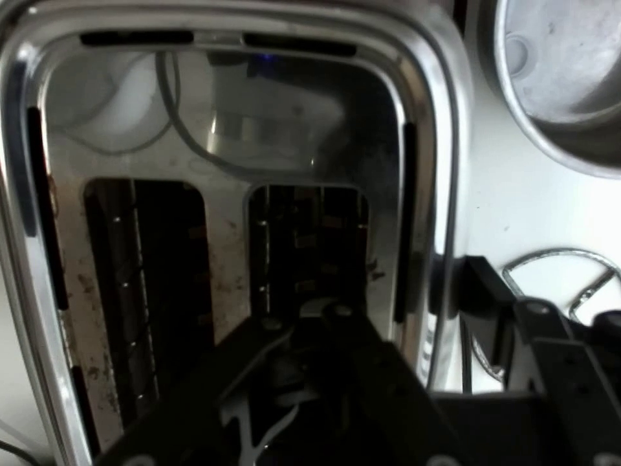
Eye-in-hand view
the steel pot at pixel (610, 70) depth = 289 millimeters.
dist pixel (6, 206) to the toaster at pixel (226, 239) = 61 millimeters.
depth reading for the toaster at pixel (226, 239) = 145 millimeters.
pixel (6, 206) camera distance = 137 millimeters.
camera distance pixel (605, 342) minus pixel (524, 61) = -175 millimeters.
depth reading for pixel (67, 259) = 148 millimeters.
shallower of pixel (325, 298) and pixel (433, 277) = Pixel (433, 277).
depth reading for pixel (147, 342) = 174 millimeters.
